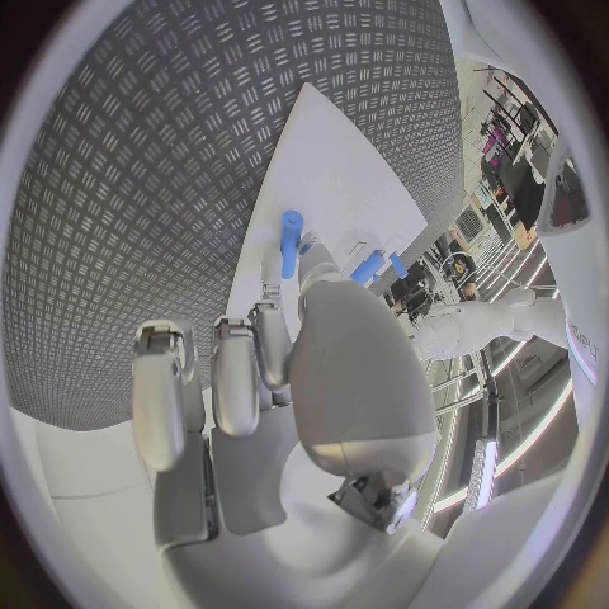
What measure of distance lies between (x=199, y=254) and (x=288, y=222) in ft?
0.200

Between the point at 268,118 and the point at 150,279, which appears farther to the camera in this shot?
the point at 150,279

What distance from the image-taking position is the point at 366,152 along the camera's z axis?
9.8 centimetres

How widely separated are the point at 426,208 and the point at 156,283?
385 millimetres

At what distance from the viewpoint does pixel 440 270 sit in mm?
644

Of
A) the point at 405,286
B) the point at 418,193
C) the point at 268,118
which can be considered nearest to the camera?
the point at 268,118

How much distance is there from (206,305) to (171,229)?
0.250 feet

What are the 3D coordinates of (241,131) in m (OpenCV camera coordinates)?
(-0.026, -0.063, 0.060)

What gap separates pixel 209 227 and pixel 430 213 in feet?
1.283

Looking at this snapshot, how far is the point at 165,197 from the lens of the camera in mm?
61

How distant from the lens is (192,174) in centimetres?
6.2

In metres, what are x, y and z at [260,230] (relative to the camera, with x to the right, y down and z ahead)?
(-0.026, -0.040, 0.110)

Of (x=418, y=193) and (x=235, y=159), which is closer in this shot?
(x=235, y=159)

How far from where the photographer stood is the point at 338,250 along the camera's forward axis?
183 millimetres

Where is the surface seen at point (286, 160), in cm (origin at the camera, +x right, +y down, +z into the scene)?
(-0.7, -6.3, 8.0)

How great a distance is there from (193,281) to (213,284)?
0.74 inches

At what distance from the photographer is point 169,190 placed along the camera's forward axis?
61 millimetres

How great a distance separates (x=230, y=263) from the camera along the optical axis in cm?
12.2

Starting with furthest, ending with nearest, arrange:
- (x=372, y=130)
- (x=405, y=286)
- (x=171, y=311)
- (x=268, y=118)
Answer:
(x=405, y=286) > (x=171, y=311) > (x=372, y=130) > (x=268, y=118)

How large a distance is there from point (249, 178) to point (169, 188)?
4.2cm

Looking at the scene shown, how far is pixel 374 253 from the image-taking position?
0.194 metres

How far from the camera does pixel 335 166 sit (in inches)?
3.84

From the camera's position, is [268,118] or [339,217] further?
[339,217]
